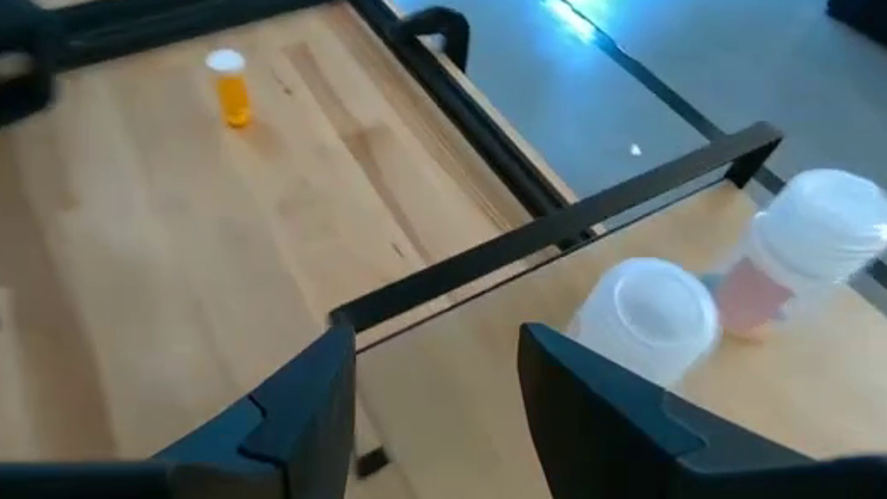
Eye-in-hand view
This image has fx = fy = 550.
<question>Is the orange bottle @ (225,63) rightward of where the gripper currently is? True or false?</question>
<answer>false</answer>
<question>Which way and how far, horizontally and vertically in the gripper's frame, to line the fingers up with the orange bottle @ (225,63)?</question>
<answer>The gripper should go 0.142 m to the left and 0.041 m up.</answer>
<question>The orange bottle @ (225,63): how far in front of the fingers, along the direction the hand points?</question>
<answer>0.351 m ahead.</answer>
